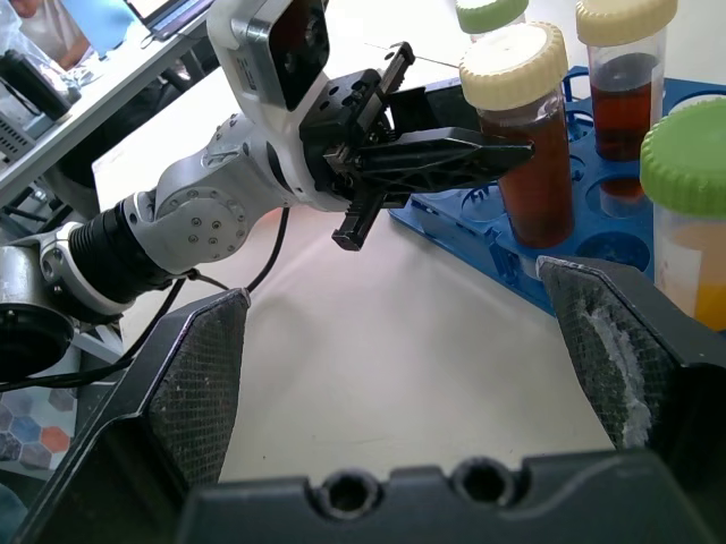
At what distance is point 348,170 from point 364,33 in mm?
473

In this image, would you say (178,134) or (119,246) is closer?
(119,246)

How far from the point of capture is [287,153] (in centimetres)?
20.9

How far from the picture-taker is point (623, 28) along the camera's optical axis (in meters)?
0.167

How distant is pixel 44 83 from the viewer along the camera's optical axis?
1113 millimetres

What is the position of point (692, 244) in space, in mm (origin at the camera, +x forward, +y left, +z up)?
(131, -99, 8)

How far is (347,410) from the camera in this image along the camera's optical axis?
0.245 meters

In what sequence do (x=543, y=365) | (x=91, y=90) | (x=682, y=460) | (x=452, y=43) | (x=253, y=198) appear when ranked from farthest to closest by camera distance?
(x=91, y=90), (x=452, y=43), (x=253, y=198), (x=543, y=365), (x=682, y=460)

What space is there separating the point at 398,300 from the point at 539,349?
89 mm

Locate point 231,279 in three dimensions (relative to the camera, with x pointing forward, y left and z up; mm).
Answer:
(358, 101, -7)

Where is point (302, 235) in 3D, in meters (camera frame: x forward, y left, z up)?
(0.360, 0.045, 0.029)

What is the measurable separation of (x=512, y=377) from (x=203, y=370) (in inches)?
7.13

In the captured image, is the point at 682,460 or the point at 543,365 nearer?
the point at 682,460

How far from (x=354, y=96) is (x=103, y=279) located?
18.6cm

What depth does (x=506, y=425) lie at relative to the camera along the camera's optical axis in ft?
0.682

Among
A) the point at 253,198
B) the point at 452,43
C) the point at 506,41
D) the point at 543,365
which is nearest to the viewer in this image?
the point at 506,41

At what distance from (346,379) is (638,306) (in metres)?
0.204

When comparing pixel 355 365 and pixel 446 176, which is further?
pixel 355 365

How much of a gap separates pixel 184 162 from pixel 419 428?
20.1 centimetres

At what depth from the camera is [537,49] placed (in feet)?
0.476

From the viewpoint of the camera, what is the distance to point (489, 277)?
0.870ft

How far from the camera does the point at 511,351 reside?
23.1 centimetres

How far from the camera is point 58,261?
0.260m
